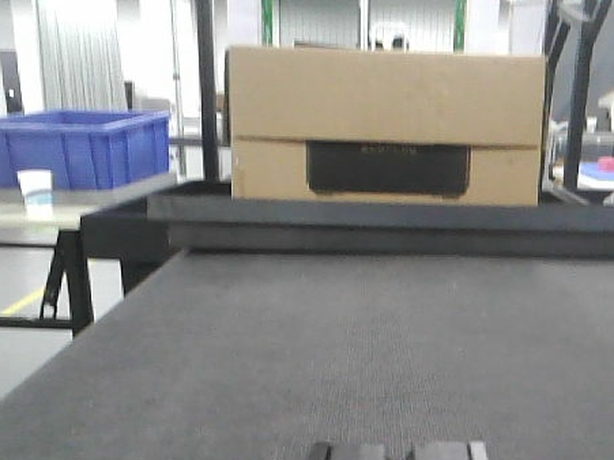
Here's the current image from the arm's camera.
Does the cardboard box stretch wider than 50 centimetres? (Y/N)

N

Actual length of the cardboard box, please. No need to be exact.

45 centimetres

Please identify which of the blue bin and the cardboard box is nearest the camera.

The cardboard box

